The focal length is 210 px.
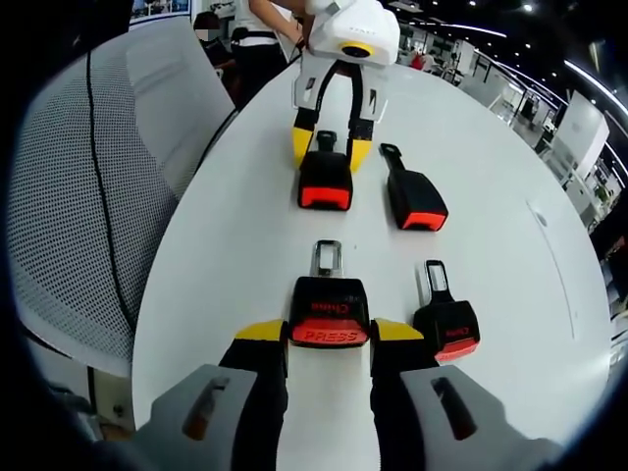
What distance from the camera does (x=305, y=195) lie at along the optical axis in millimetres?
192

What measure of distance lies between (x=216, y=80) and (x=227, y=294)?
1.215ft

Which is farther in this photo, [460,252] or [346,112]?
[346,112]

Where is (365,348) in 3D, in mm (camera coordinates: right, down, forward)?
(33, 85, 136)

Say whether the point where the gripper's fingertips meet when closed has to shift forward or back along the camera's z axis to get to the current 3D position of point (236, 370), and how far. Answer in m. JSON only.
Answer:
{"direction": "back", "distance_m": 0.065}

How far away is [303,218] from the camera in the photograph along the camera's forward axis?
0.20 metres

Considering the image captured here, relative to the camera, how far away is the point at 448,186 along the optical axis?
0.26 meters

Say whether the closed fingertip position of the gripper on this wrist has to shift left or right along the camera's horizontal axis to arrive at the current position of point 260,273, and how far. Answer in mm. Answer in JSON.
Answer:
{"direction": "left", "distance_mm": 55}

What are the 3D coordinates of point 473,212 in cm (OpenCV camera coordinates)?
(21.6, -3.1, 23.9)

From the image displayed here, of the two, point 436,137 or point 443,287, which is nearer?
point 443,287

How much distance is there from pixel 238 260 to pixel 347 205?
0.11 metres

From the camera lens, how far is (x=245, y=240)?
7.17 inches

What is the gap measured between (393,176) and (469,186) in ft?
0.56

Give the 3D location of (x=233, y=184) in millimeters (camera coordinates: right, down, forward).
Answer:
(-104, -58, 225)

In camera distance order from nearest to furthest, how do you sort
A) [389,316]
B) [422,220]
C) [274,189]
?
[389,316]
[422,220]
[274,189]

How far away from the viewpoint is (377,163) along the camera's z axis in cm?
27.3

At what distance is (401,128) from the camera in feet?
1.18

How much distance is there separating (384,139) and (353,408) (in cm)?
36.4

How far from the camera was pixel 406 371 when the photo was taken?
6.2 centimetres

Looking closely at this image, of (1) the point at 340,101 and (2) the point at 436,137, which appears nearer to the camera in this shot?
(2) the point at 436,137

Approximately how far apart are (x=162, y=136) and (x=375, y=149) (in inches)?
12.12

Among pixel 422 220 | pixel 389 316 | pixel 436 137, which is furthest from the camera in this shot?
pixel 436 137

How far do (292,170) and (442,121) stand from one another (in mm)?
463

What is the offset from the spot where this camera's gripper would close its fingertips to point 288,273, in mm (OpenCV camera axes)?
(-31, -30, 42)

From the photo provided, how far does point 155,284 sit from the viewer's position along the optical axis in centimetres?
14.4

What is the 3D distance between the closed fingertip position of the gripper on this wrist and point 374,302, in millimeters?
51

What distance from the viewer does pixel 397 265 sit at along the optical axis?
0.18 meters
